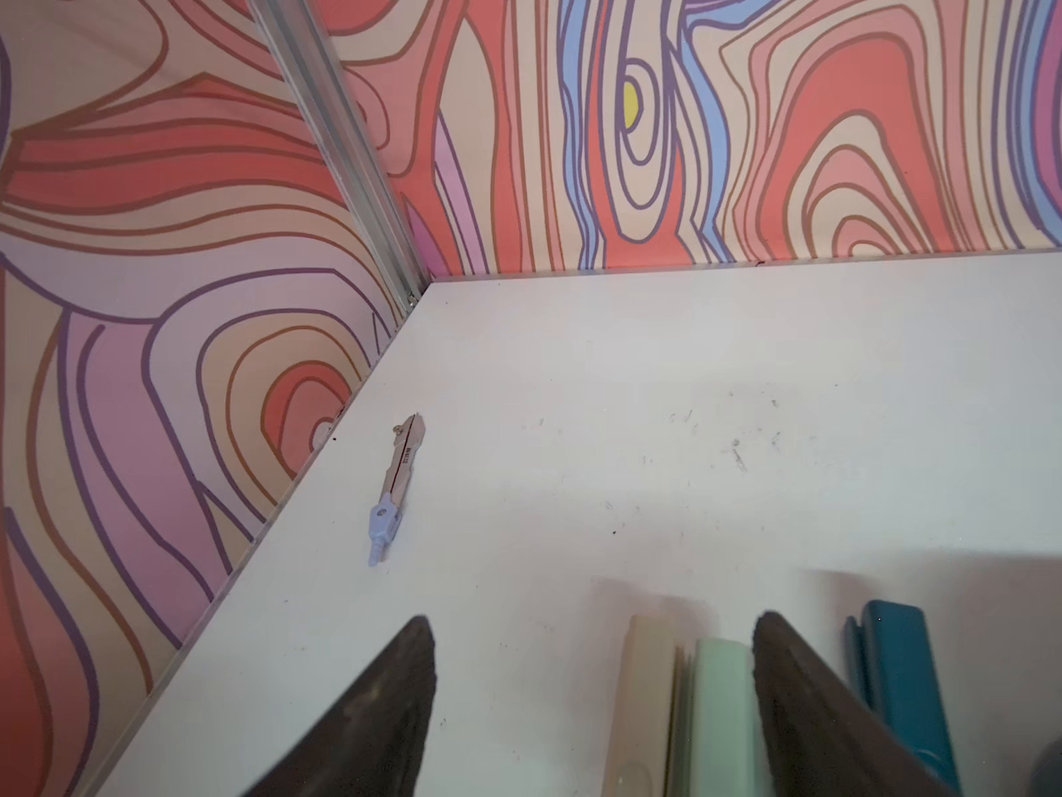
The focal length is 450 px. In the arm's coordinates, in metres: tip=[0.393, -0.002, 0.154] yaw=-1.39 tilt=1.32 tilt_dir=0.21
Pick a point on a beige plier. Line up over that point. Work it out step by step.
Beige plier: pixel (645, 689)
Going straight down, the gripper lands at: (618, 762)
Offset right in the image ≈ 0.012 m
Offset up in the image ≈ 0.020 m
Image right, in the arm's axes = (cos(yaw), sin(yaw)) = (cos(-1.39), sin(-1.39)) = (0.180, -0.984)
Image up, in the arm's axes = (-sin(yaw), cos(yaw)) = (0.984, 0.180)
Move = offset right × image right + offset up × image up = 0.012 × (0.180, -0.984) + 0.020 × (0.984, 0.180) = (0.022, -0.008) m
Target = tip + move = (0.393, -0.002) + (0.022, -0.008) = (0.415, -0.010) m
Distance to move = √(0.022² + (-0.008)²) = 0.023 m
Lined up before the move (within 0.02 m)? 0.023 ≥ 0.02, so no
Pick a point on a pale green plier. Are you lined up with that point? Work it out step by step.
Pale green plier: pixel (720, 704)
Going straight down, the gripper lands at: (618, 762)
Offset right in the image ≈ 0.038 m
Offset up in the image ≈ 0.014 m
Image right, in the arm's axes = (cos(yaw), sin(yaw)) = (cos(-1.39), sin(-1.39)) = (0.180, -0.984)
Image up, in the arm's axes = (-sin(yaw), cos(yaw)) = (0.984, 0.180)
Move = offset right × image right + offset up × image up = 0.038 × (0.180, -0.984) + 0.014 × (0.984, 0.180) = (0.021, -0.035) m
Target = tip + move = (0.393, -0.002) + (0.021, -0.035) = (0.414, -0.037) m
Distance to move = √(0.021² + (-0.035)²) = 0.041 m
Lined up (within 0.02 m)? 0.041 ≥ 0.02, so no
